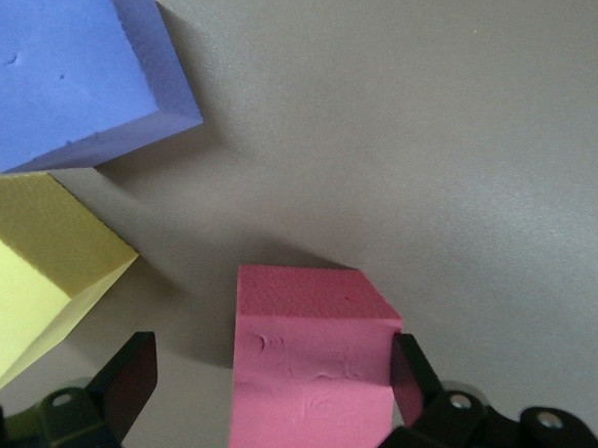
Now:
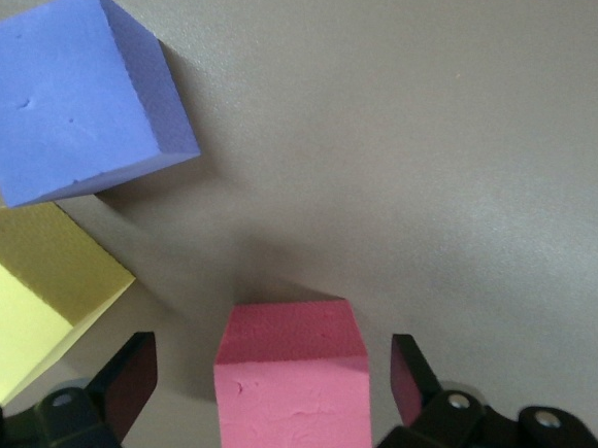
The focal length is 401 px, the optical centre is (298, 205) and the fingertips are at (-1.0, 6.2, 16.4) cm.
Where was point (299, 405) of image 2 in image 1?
[323, 367]
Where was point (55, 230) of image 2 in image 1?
[53, 203]
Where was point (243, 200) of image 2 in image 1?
[249, 169]
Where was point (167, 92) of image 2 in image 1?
[166, 53]
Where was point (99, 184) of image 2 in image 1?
[97, 153]
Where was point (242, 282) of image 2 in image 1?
[250, 255]
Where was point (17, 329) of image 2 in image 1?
[13, 301]
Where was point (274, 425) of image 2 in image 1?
[294, 388]
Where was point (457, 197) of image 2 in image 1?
[473, 163]
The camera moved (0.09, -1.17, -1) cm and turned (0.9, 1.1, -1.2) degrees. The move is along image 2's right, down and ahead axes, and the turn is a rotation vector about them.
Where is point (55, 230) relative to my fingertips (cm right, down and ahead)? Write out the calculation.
Match in image 1: (53, 203)
Lens distortion: small
Without the rotation = (53, 203) rotated by (-0.9, -1.1, 1.2) degrees = (42, 204)
Disparity in y = 204 − 230 = -26 px
Pixels from centre = 204 − 205 = -1 px
Depth = (focal length × move down − pixels from centre × move ahead) / disparity = (401 × (-1.17) − (-1) × (-1)) / (-26) = (-469.17 − 1) / (-26) = -470.17 / (-26) = 18.1 cm
Right of the camera = (x − centre x) × depth / focal length = (55 − 298) × 18.1 / 401 = -11.0 cm
Down from the camera = (y − centre y) × depth / focal length = (230 − 205) × 18.1 / 401 = 1.1 cm
Offset = (right, down, depth) − fingertips = (-11.0, 1.1, 18.1) − (-1.0, 6.2, 16.4) = (-10.0, -5.1, 1.7) cm
Between the fingers? no
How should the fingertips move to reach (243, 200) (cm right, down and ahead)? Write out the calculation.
Match in image 1: (249, 169)
Lens distortion: small
Without the rotation = (249, 169) rotated by (-0.9, -1.1, 1.2) degrees = (242, 174)
Disparity in y = 174 − 200 = -26 px
Pixels from centre = 174 − 205 = -31 px
Depth = (focal length × move down − pixels from centre × move ahead) / disparity = (401 × (-1.17) − (-31) × (-1)) / (-26) = (-469.17 − 31) / (-26) = -500.17 / (-26) = 19.2 cm
Right of the camera = (x − centre x) × depth / focal length = (243 − 298) × 19.2 / 401 = -2.6 cm
Down from the camera = (y − centre y) × depth / focal length = (200 − 205) × 19.2 / 401 = -0.2 cm
Offset = (right, down, depth) − fingertips = (-2.6, -0.2, 19.2) − (-1.0, 6.2, 16.4) = (-1.6, -6.4, 2.8) cm
Between the fingers? no
